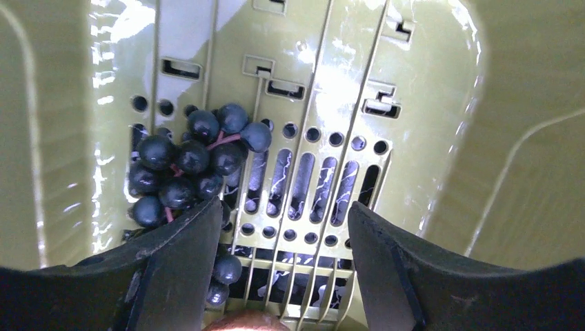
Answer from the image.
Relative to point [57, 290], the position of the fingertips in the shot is higher.
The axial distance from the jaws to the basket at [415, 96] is 8 centimeters.
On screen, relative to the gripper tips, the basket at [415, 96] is higher.
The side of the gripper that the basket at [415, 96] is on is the right.
